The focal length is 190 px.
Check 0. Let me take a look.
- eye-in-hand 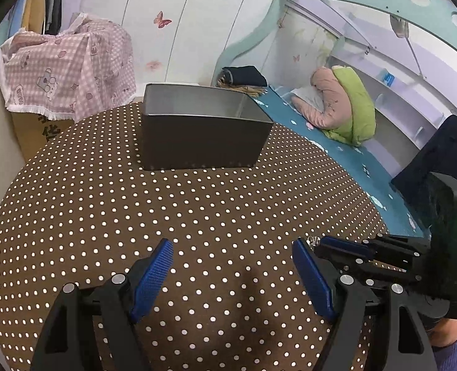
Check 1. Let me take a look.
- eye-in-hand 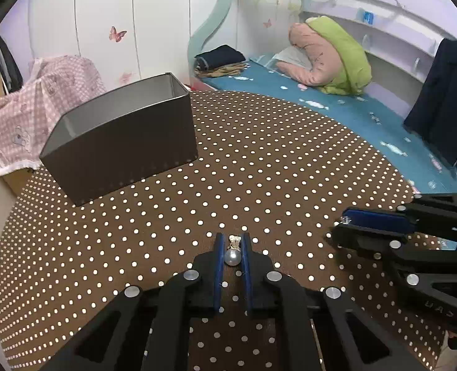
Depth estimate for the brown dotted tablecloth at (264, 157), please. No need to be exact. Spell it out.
one hundred ninety-two millimetres
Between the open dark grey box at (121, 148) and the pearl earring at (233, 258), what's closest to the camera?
the pearl earring
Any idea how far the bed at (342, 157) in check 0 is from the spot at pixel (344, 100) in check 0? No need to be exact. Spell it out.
four hundred forty millimetres
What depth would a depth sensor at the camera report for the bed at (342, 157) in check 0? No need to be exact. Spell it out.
one thousand one hundred two millimetres
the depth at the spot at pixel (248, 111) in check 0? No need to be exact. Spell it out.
two hundred sixty millimetres
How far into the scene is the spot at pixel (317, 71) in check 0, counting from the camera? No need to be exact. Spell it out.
one thousand two hundred fifty-nine millimetres
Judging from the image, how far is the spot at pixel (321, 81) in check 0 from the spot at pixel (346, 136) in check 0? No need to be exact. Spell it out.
four hundred eighty-seven millimetres
